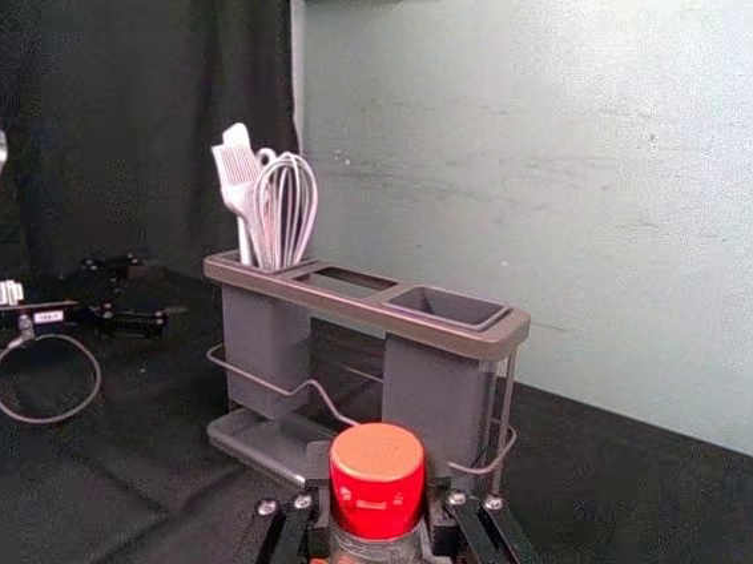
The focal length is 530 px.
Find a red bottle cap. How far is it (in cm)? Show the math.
Location: (373, 512)
Endpoints: (377, 423), (377, 539)
Size in pixels = 539 − 423 = 116 px
Real size ≈ 2.7 cm
Depth = focal length × real size / size in pixels = 530 × 2.7 / 116 = 12.3 cm
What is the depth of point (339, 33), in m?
0.924
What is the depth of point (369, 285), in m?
0.372
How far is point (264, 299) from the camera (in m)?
0.377
